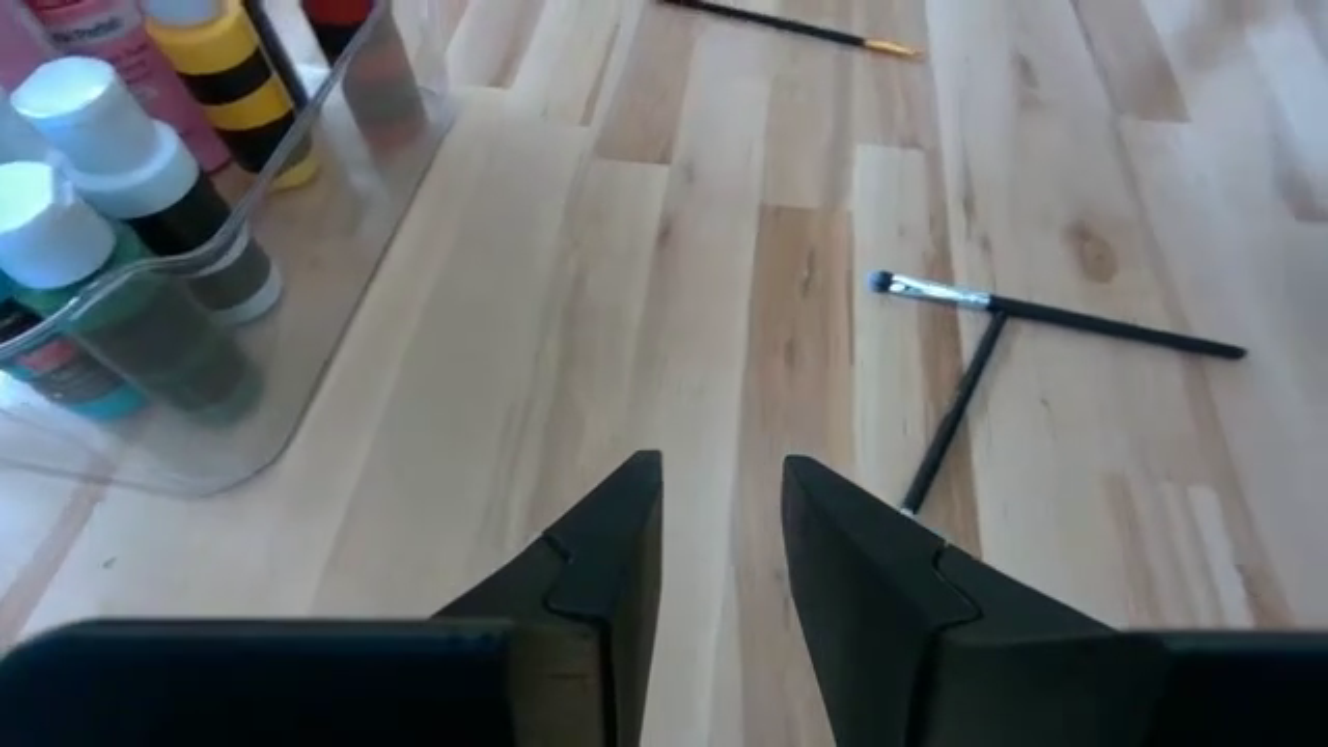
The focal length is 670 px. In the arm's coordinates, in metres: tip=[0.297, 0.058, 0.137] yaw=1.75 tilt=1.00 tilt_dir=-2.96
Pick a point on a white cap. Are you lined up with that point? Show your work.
White cap: at (57, 239)
Where the gripper would land if lowered straight down: (706, 683)
Error right in the image ≈ -0.170 m
Error up in the image ≈ 0.084 m
Image right, in the arm's axes = (cos(yaw), sin(yaw)) = (cos(1.75), sin(1.75)) = (-0.178, 0.984)
Image up, in the arm's axes = (-sin(yaw), cos(yaw)) = (-0.984, -0.178)
Move = error right * image right + error up * image up = -0.170 * (-0.178, 0.984) + 0.084 * (-0.984, -0.178) = (-0.052, -0.182) m
New position = tip + move = (0.297, 0.058) + (-0.052, -0.182) = (0.245, -0.124) m
Length of the move = sqrt((-0.052)^2 + (-0.182)^2) = 0.189 m
Lined up (within 0.02 m)? 0.189 >= 0.02, so no
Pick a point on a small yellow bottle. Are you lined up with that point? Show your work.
Small yellow bottle: at (237, 104)
Where the gripper would land if lowered straight down: (706, 683)
Error right in the image ≈ -0.183 m
Error up in the image ≈ 0.200 m
Image right, in the arm's axes = (cos(yaw), sin(yaw)) = (cos(1.75), sin(1.75)) = (-0.178, 0.984)
Image up, in the arm's axes = (-sin(yaw), cos(yaw)) = (-0.984, -0.178)
Move = error right * image right + error up * image up = -0.183 * (-0.178, 0.984) + 0.200 * (-0.984, -0.178) = (-0.164, -0.216) m
New position = tip + move = (0.297, 0.058) + (-0.164, -0.216) = (0.133, -0.158) m
Length of the move = sqrt((-0.164)^2 + (-0.216)^2) = 0.271 m
Lined up (within 0.02 m)? 0.271 >= 0.02, so no
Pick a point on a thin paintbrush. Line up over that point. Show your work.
Thin paintbrush: at (893, 283)
Where the gripper would land if lowered straight down: (706, 683)
Error right in the image ≈ 0.085 m
Error up in the image ≈ 0.154 m
Image right, in the arm's axes = (cos(yaw), sin(yaw)) = (cos(1.75), sin(1.75)) = (-0.178, 0.984)
Image up, in the arm's axes = (-sin(yaw), cos(yaw)) = (-0.984, -0.178)
Move = error right * image right + error up * image up = 0.085 * (-0.178, 0.984) + 0.154 * (-0.984, -0.178) = (-0.167, 0.056) m
New position = tip + move = (0.297, 0.058) + (-0.167, 0.056) = (0.130, 0.114) m
Length of the move = sqrt((-0.167)^2 + 0.056^2) = 0.176 m
Lined up before moving (within 0.02 m)? 0.176 >= 0.02, so no
